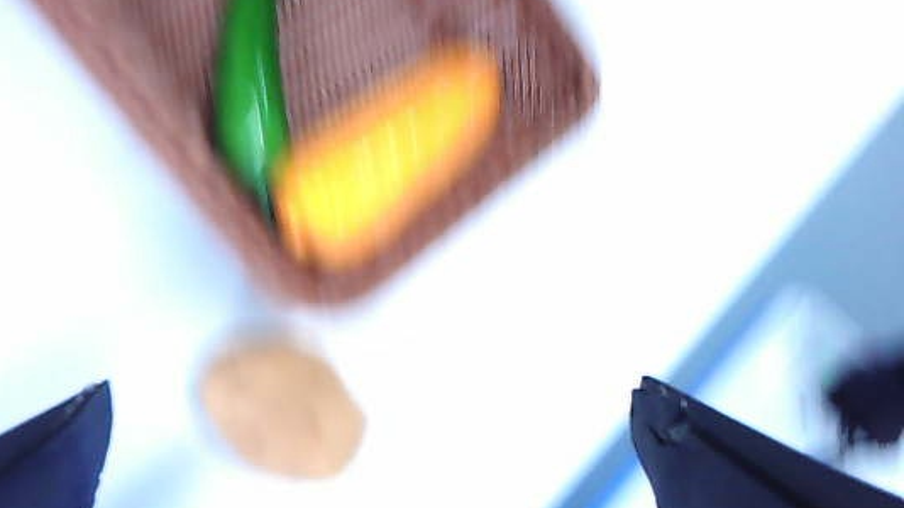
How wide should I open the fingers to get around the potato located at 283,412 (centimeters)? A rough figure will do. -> 9 centimeters.
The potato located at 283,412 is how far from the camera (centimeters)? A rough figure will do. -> 39 centimeters.
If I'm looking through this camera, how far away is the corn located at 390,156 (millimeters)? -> 363 millimeters.
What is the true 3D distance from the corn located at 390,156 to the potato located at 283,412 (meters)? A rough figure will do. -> 0.14 meters.
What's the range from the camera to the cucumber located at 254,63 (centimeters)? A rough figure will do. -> 36 centimeters.
